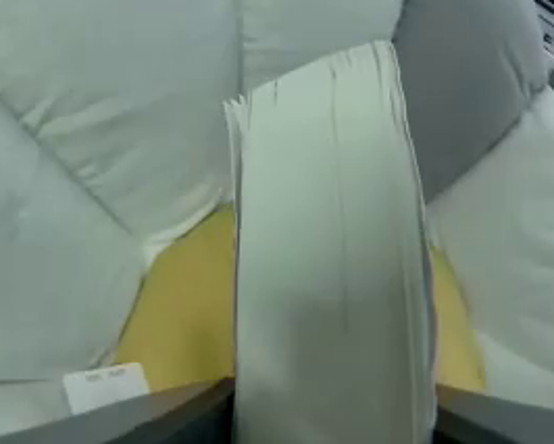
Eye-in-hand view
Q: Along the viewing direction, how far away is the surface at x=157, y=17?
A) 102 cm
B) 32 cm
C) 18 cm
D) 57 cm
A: C)
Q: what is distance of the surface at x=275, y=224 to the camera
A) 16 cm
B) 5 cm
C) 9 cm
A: C)
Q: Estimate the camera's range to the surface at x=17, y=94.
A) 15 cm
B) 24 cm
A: A)
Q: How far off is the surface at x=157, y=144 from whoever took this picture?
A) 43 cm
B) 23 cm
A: B)
